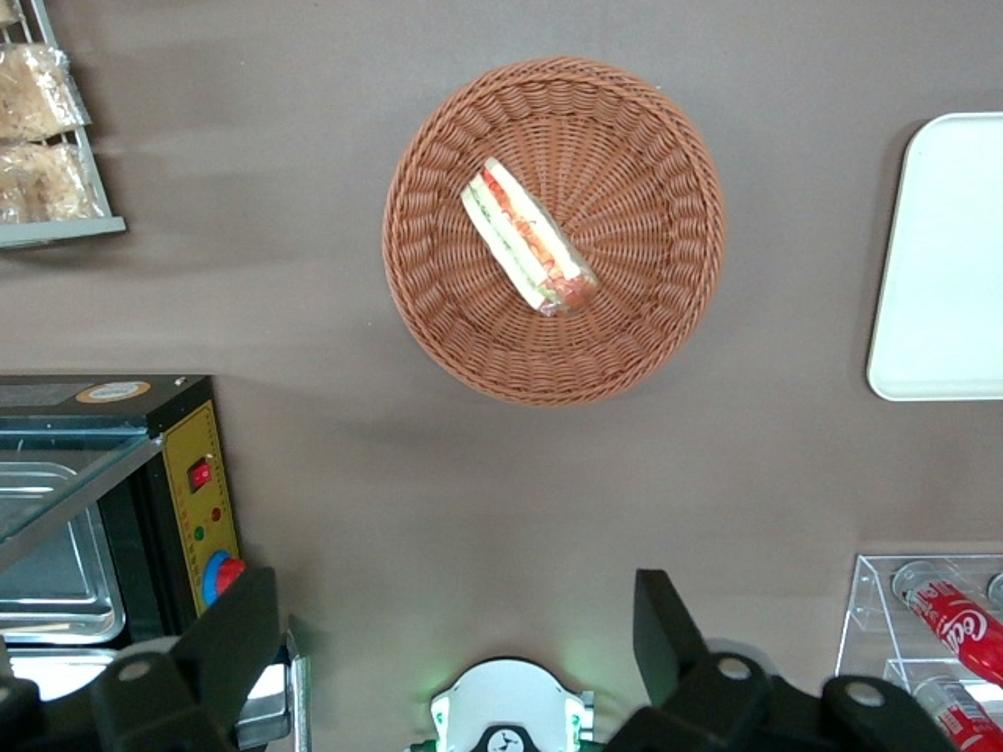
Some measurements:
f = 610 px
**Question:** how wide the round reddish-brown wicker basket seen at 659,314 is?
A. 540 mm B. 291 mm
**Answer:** B.

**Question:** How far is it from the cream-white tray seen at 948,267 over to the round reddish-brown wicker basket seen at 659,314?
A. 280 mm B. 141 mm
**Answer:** A.

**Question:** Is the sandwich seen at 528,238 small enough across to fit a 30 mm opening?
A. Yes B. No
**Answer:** B.

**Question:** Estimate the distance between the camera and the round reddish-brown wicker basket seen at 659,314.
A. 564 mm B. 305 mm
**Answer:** A.

